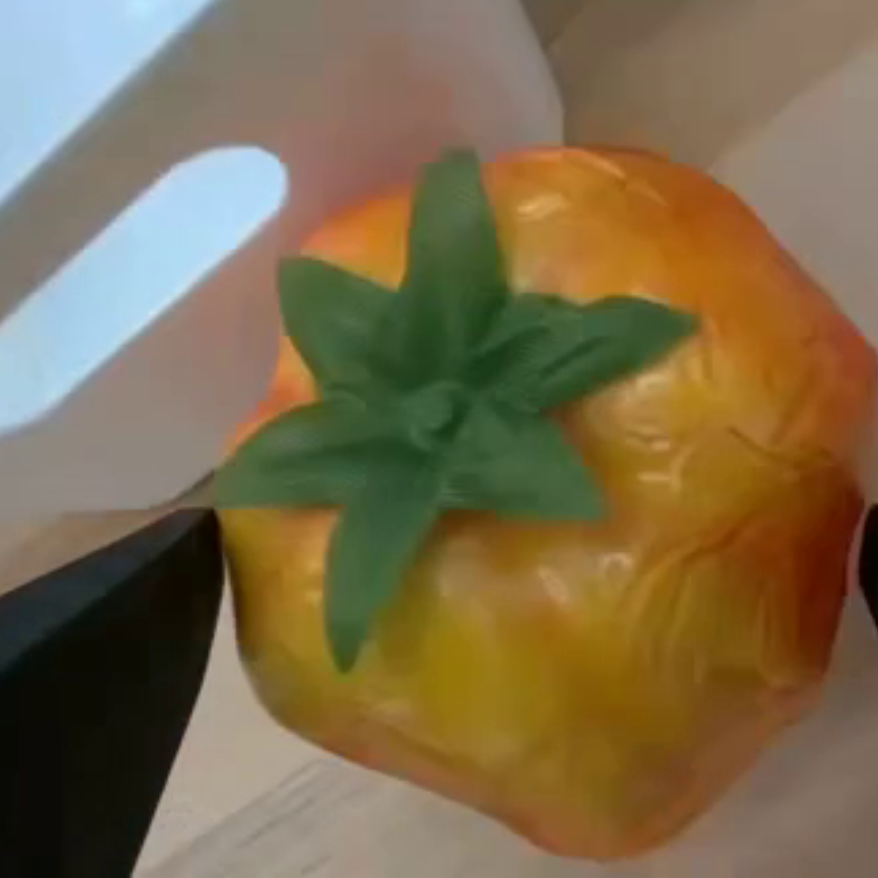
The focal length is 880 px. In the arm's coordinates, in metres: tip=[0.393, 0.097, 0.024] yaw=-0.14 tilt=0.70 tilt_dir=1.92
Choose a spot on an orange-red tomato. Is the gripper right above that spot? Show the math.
Orange-red tomato: pixel (535, 499)
Where the gripper would land: (542, 551)
Error right in the picture ≈ 0.010 m
Error up in the picture ≈ 0.001 m
Picture right, in the arm's axes = (cos(yaw), sin(yaw)) = (cos(-0.14), sin(-0.14)) = (0.990, -0.140)
Picture up, in the arm's axes = (-sin(yaw), cos(yaw)) = (0.140, 0.990)
Move = error right * picture right + error up * picture up = 0.010 * (0.990, -0.140) + 0.001 * (0.140, 0.990) = (0.010, 0.000) m
New position = tip + move = (0.393, 0.097) + (0.010, 0.000) = (0.403, 0.097) m
Distance to move = sqrt(0.010^2 + 0.000^2) = 0.010 m
Lined up (within 0.02 m)? 0.010 < 0.02, so yes
